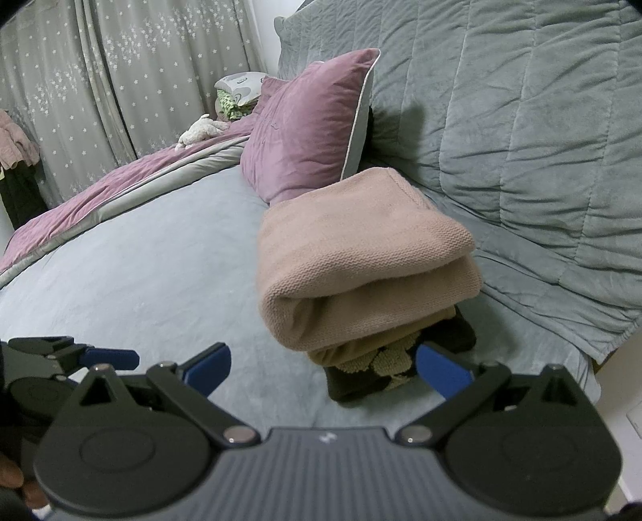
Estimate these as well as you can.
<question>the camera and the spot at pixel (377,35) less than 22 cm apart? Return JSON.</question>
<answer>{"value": false}</answer>
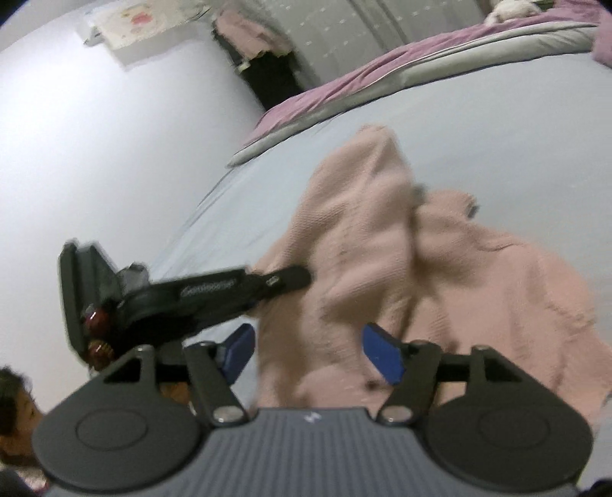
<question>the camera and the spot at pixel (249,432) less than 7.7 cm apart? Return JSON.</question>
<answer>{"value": true}</answer>
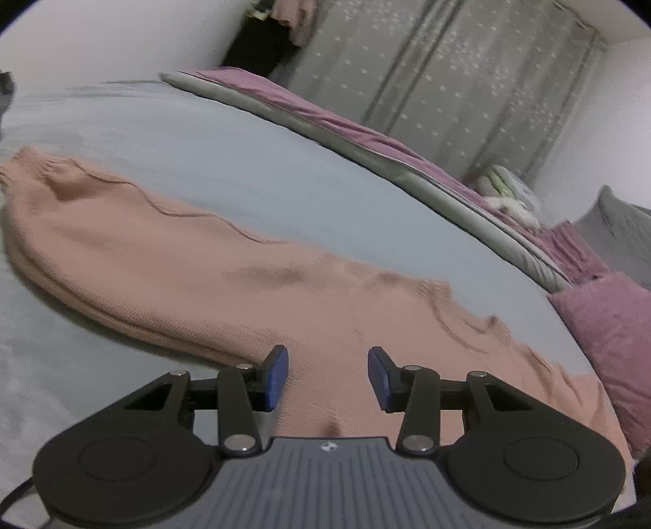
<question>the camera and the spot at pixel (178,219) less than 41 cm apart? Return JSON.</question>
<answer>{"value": true}</answer>
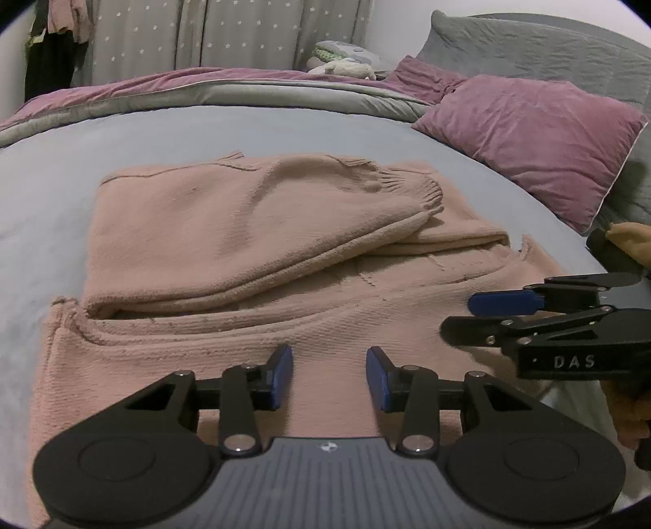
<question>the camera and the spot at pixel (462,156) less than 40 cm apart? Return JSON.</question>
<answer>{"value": false}</answer>
